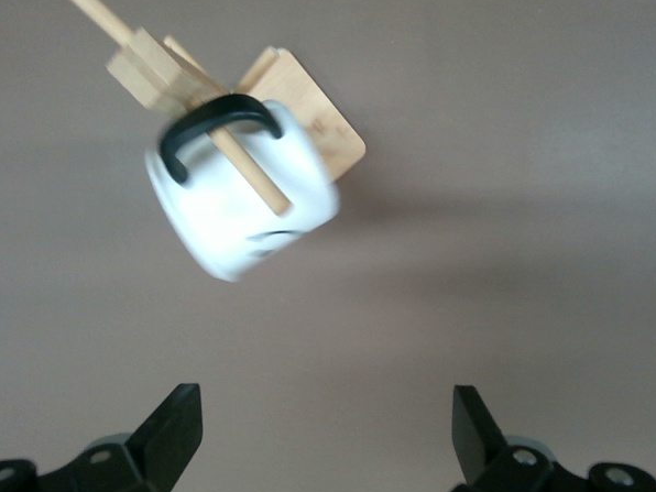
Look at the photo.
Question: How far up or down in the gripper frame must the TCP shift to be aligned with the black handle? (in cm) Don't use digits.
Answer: Up: thirteen centimetres.

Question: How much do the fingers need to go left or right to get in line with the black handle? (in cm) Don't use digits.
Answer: Left: six centimetres.

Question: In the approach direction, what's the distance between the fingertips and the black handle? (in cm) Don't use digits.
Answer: Six centimetres.

